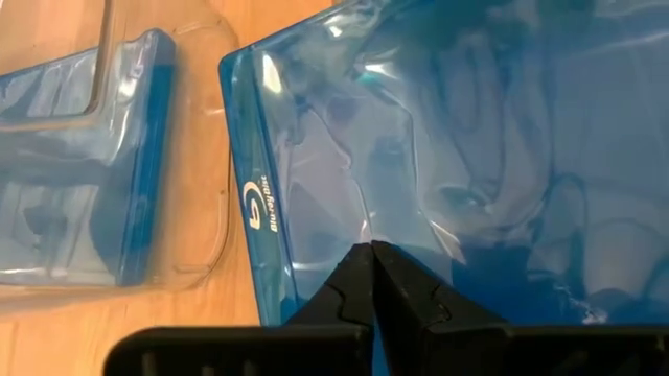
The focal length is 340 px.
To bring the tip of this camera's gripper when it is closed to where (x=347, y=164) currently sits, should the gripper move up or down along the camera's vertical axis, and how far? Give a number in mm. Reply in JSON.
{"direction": "up", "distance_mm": 28}

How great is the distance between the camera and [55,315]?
159 mm

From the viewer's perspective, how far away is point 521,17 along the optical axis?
9.9 centimetres

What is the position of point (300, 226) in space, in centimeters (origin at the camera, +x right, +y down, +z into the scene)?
(-1.3, 1.2, 12.0)

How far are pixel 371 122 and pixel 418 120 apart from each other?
0.016 metres

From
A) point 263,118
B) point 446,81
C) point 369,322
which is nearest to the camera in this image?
point 369,322

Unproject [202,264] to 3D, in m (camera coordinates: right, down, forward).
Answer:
(-0.055, 0.030, 0.137)

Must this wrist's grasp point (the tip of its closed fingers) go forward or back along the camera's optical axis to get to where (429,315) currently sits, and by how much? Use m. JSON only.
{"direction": "back", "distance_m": 0.048}

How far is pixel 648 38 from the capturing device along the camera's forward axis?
8.7 centimetres

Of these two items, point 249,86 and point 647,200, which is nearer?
point 647,200

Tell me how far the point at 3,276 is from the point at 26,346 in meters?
0.036

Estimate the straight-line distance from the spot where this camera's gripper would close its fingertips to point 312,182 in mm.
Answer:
32

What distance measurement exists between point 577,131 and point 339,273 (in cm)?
7.6

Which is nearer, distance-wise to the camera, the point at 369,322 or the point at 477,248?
the point at 369,322

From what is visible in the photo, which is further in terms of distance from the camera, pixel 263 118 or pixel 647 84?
pixel 263 118

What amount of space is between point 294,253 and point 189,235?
0.165 ft

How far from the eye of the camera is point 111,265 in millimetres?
147

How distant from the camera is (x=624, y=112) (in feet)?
0.288

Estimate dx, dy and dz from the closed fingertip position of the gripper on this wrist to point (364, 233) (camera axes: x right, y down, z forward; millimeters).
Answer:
(-1, -5, 3)

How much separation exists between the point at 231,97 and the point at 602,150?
12.6 cm

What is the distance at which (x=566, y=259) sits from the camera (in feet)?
0.298

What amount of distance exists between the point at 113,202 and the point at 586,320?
0.181 metres

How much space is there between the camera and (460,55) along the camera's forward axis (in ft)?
0.351

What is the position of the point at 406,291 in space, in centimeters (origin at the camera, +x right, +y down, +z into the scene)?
(1.5, 2.1, 7.2)

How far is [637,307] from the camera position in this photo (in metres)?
0.084

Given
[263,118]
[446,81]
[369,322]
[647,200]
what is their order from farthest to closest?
1. [263,118]
2. [446,81]
3. [647,200]
4. [369,322]

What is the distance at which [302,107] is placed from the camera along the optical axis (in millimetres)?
126
